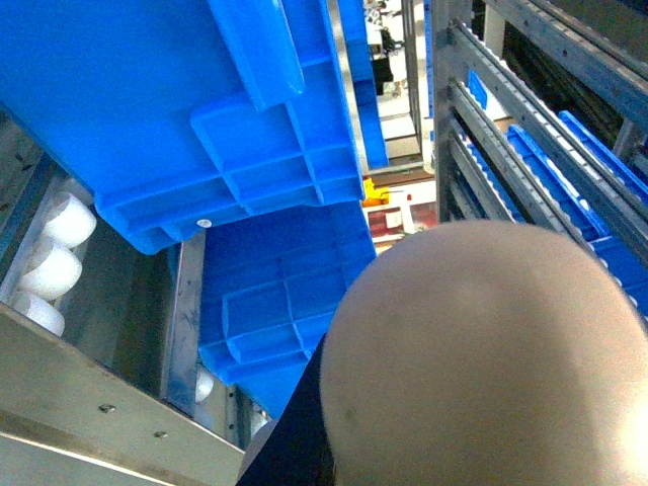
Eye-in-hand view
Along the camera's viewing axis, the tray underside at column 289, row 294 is 350 mm out.
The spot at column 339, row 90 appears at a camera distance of 218 mm.
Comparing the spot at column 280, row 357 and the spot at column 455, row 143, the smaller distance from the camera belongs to the spot at column 280, row 357.
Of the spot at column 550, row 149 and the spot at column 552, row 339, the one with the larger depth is the spot at column 550, row 149.
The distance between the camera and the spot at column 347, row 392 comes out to 70 mm.
